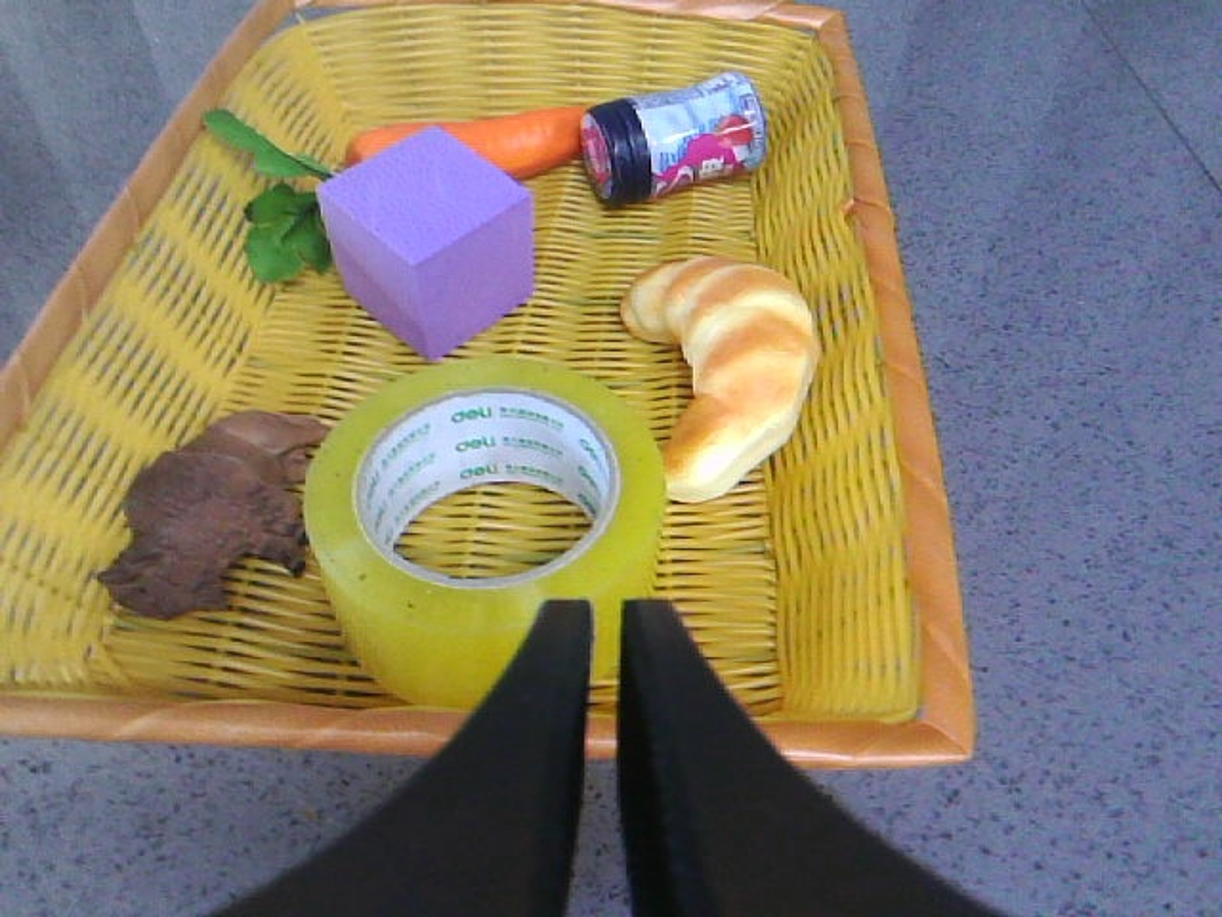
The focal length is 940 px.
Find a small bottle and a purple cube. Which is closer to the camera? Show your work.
Small bottle: pixel (655, 144), depth ≈ 42.7 cm
Purple cube: pixel (430, 228), depth ≈ 35.5 cm
Depths: 35.5 < 42.7
Answer: purple cube
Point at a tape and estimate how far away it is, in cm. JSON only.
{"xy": [451, 428], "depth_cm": 32.2}
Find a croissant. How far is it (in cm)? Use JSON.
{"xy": [739, 319], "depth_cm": 33.4}
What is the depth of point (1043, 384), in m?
0.400
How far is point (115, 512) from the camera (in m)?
0.309
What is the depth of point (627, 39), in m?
0.471
